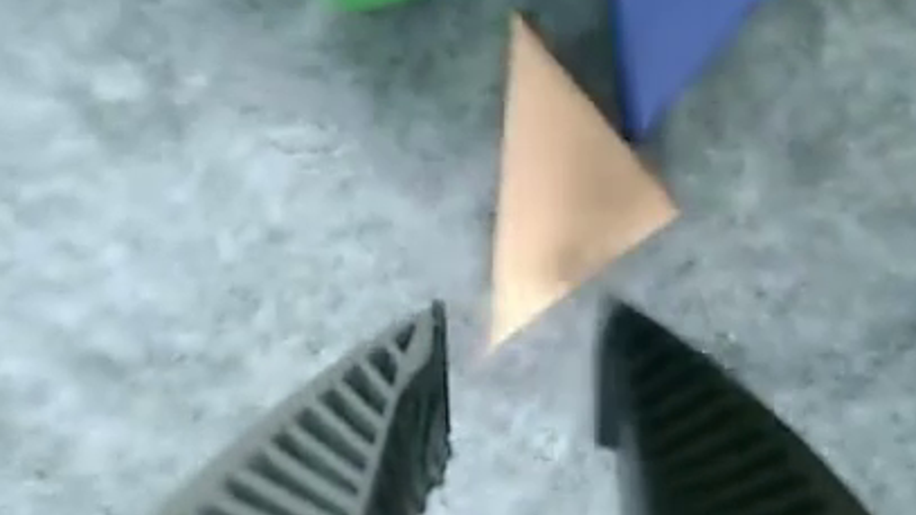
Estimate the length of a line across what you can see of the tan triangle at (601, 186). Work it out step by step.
Physical size ≈ 2.4 cm
Endpoints: (500, 179), (666, 191)
Apparent size = √((666 - 500)² + (191 - 179)²) = 166 px
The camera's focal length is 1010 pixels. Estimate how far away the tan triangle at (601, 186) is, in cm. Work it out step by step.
Depth = focal length × physical size / apparent size = 1010 × 2.4 / 166 = 14.6 cm
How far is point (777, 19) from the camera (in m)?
0.139
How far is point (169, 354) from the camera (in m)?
0.160
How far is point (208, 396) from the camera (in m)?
0.164
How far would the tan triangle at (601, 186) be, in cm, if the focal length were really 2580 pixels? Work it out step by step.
Depth = focal length × physical size / apparent size = 2580 × 2.4 / 166 = 37.3 cm
